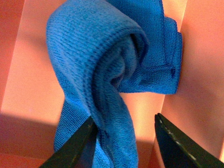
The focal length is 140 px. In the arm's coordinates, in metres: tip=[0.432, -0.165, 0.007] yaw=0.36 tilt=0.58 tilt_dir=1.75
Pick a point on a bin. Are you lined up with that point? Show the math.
Bin: pixel (28, 80)
Going straight down, the gripper lands at: (122, 116)
Offset right in the image: about -0.105 m
Offset up in the image: about 0.031 m
Image right, in the arm's axes = (cos(yaw), sin(yaw)) = (cos(0.36), sin(0.36)) = (0.936, 0.352)
Image up, in the arm's axes = (-sin(yaw), cos(yaw)) = (-0.352, 0.936)
Move = offset right * image right + offset up * image up = -0.105 * (0.936, 0.352) + 0.031 * (-0.352, 0.936) = (-0.109, -0.008) m
Goal = tip + move = (0.432, -0.165) + (-0.109, -0.008) = (0.323, -0.173) m
Distance to move = sqrt((-0.109)^2 + (-0.008)^2) = 0.109 m
Lined up (within 0.02 m)? 0.109 >= 0.02, so no
